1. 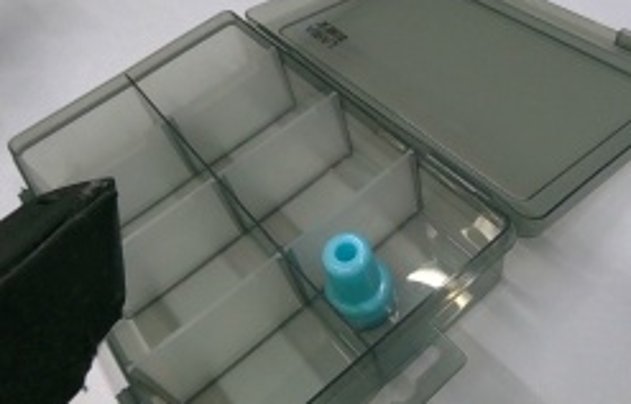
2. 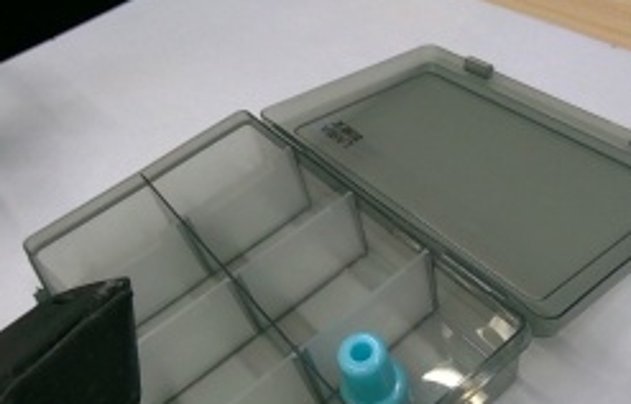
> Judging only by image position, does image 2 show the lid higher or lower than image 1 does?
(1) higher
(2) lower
2
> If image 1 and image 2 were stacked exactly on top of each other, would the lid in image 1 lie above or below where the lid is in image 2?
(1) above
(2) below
1
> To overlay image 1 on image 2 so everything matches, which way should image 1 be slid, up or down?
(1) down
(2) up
1
